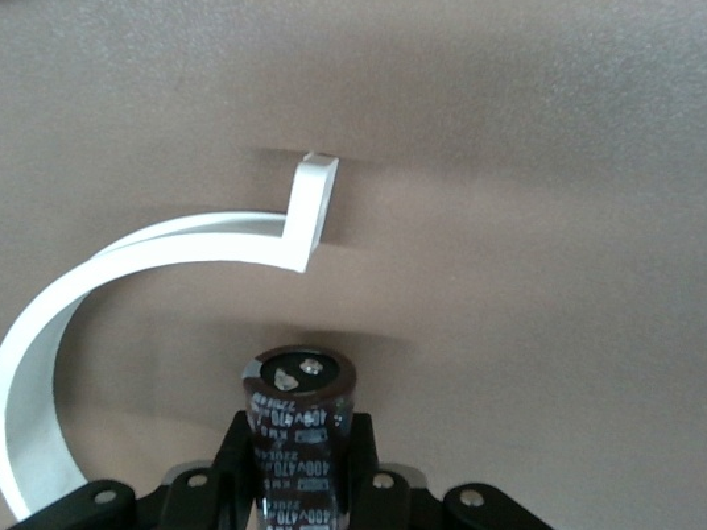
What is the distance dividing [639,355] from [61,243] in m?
0.18

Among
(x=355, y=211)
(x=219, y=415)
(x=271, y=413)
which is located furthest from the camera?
(x=219, y=415)

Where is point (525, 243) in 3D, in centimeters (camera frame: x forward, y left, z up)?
(14.4, -4.8, 0.6)

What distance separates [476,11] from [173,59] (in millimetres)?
76

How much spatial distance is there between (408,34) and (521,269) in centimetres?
7.1

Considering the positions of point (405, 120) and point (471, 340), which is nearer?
point (405, 120)

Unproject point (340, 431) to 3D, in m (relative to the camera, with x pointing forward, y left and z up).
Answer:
(0.127, 0.003, -0.042)

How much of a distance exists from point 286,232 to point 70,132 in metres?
0.07

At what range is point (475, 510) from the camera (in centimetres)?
10.6

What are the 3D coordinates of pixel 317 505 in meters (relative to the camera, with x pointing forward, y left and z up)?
(0.131, 0.009, -0.062)

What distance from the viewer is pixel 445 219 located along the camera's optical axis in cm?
14.2

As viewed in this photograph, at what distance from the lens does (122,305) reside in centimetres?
15.7

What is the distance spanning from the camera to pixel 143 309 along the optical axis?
15.7 centimetres

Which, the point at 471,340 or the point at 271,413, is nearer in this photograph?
the point at 271,413

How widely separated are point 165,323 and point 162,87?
7.1 cm

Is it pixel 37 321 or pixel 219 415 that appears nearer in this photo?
pixel 37 321

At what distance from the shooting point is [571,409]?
0.17m

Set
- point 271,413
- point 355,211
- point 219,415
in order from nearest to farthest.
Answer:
point 271,413 < point 355,211 < point 219,415

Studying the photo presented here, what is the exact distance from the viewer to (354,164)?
0.14 m

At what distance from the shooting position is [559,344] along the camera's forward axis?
6.16 inches

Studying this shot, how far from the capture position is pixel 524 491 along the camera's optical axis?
179 millimetres

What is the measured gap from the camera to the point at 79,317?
0.16m

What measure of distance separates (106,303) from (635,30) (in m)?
0.16
